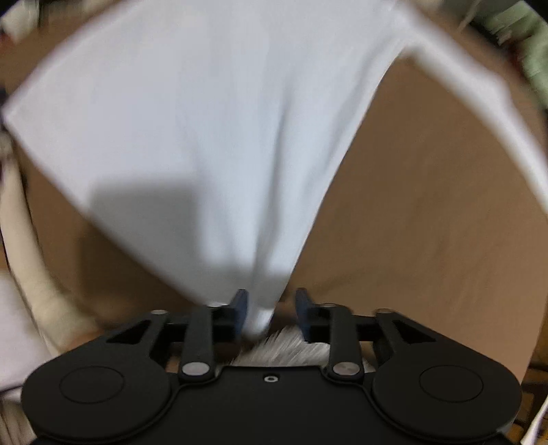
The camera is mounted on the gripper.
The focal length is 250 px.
Input: What's the depth to pixel (452, 364)? Answer in a sentence.
Output: The range from the camera to pixel (452, 364) is 2.0 inches.
Input: What's the depth to pixel (195, 258)? Answer in a sentence.
Output: The range from the camera to pixel (195, 258) is 7.2 inches.
Input: What's the depth to pixel (286, 51)? Answer in a sentence.
Output: The range from the camera to pixel (286, 51) is 9.1 inches.
Input: What's the depth to pixel (70, 245)? Answer in a sentence.
Output: The range from the camera to pixel (70, 245) is 7.0 inches.
Input: What's the depth to pixel (300, 247)? Answer in a sentence.
Output: The range from the camera to pixel (300, 247) is 7.5 inches.
Input: What's the depth to pixel (62, 198)? Answer in a sentence.
Output: The range from the camera to pixel (62, 198) is 7.3 inches.
Input: Report the depth value at pixel (448, 96). Answer in a sentence.
Output: Pixel (448, 96) sits 9.5 inches from the camera.
